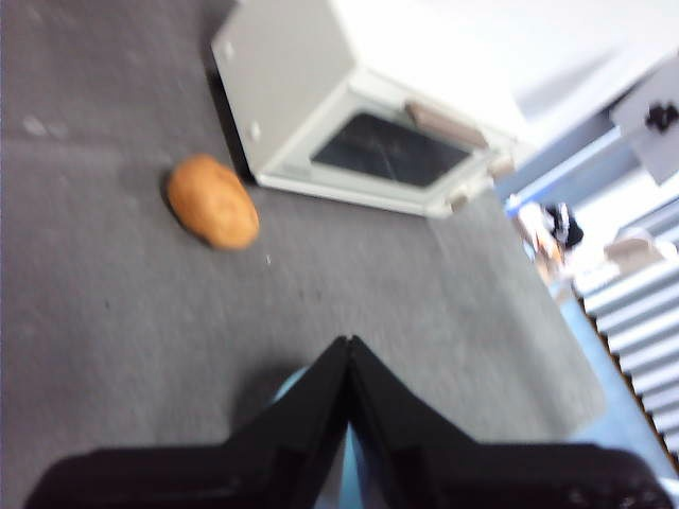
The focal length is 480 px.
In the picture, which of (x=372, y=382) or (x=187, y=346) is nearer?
(x=372, y=382)

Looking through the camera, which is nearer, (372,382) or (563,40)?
(372,382)

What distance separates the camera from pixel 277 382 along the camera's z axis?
1.398ft

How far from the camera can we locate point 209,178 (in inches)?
16.97

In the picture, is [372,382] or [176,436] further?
[176,436]

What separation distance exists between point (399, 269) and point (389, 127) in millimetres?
216

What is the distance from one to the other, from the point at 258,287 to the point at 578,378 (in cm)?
64.5

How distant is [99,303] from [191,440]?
12.2cm

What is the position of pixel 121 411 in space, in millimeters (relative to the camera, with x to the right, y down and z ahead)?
(-154, 107, 330)

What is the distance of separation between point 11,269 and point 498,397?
1.854ft

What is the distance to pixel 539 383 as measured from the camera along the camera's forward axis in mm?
742

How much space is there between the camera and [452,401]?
0.576m

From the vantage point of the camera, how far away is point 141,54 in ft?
1.724

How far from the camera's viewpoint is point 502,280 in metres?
0.843

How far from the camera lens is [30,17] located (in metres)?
0.450

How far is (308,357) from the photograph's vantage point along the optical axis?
46.4 cm

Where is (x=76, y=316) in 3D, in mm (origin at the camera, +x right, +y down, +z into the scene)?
(-192, 44, 343)
